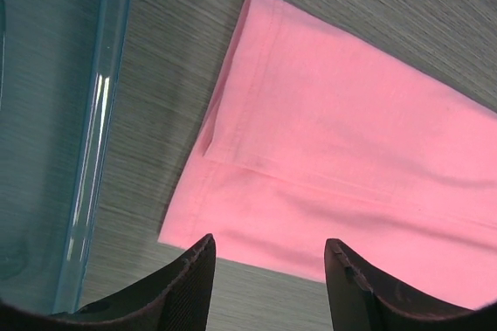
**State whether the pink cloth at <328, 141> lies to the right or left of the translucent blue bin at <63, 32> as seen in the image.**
Right.

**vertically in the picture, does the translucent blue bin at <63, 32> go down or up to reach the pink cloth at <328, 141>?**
Down.

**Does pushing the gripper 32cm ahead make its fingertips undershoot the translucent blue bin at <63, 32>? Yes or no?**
No.

